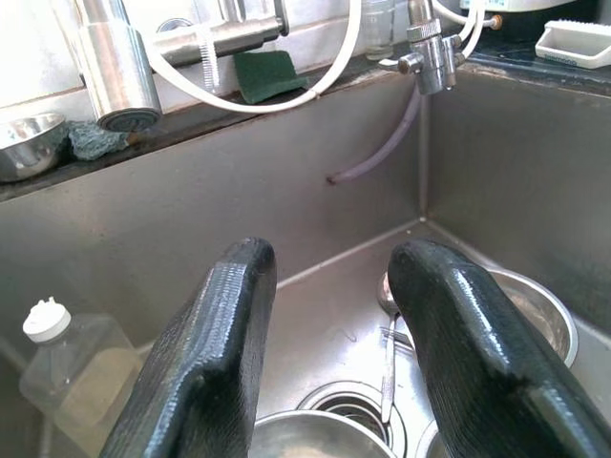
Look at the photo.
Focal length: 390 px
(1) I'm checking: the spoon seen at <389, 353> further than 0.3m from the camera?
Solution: Yes
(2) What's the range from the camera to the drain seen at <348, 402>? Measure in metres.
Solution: 0.353m
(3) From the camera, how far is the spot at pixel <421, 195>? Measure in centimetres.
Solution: 51.1cm
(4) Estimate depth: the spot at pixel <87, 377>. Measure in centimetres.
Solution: 29.3cm
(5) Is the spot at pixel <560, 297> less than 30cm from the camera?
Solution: No
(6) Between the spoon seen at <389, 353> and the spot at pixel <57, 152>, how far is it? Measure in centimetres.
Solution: 35.8cm
